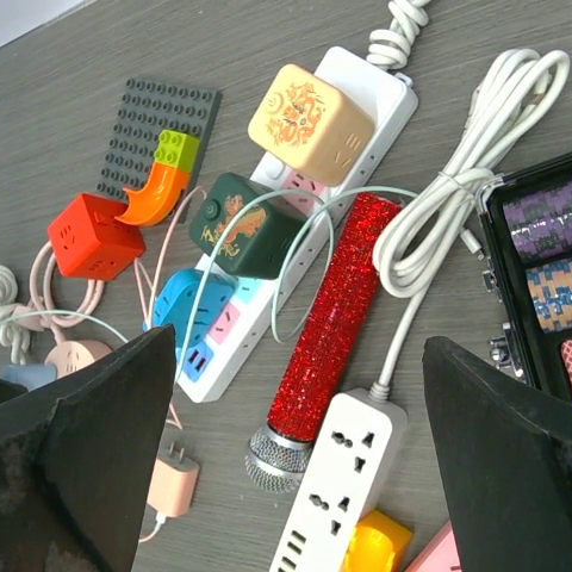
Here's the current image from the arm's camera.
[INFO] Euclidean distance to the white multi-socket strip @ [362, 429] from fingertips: 0.224 meters
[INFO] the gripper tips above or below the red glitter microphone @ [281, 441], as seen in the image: above
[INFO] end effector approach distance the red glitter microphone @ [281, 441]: 0.069 meters
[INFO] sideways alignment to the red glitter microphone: 0.016 meters left
